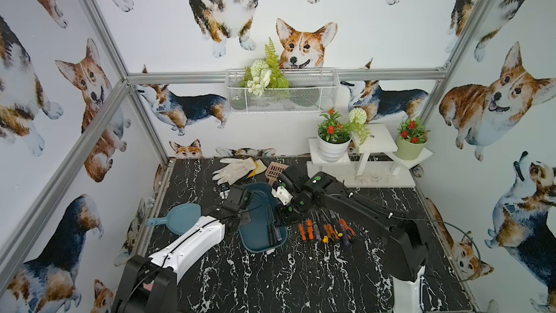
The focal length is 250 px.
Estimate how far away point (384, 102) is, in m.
1.070
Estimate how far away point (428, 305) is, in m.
0.816
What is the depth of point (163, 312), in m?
0.435
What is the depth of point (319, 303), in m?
0.820
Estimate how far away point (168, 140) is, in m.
1.200
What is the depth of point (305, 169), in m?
1.189
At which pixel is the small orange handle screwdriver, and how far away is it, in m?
(331, 229), 0.967 m
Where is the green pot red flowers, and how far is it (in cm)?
(410, 141), 93.9 cm
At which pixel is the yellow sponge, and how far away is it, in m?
(260, 166), 1.193 m
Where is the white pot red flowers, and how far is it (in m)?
(334, 136), 0.889 m
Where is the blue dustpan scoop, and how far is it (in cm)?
(176, 218), 102.9 cm
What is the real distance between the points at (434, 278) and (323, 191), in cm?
58.9
